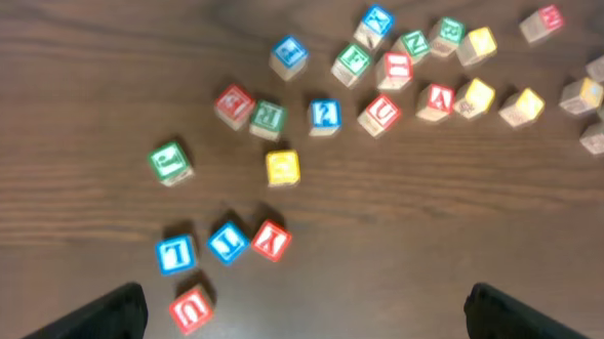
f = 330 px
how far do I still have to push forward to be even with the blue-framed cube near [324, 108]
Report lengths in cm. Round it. 28
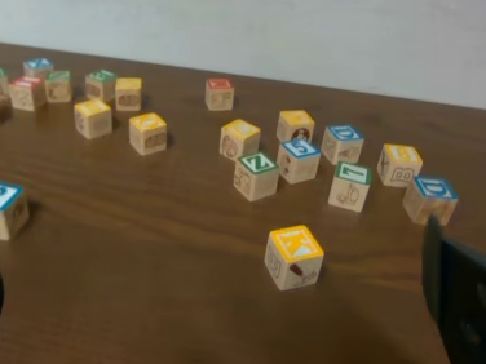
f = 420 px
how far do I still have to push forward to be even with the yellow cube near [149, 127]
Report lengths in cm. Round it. 31
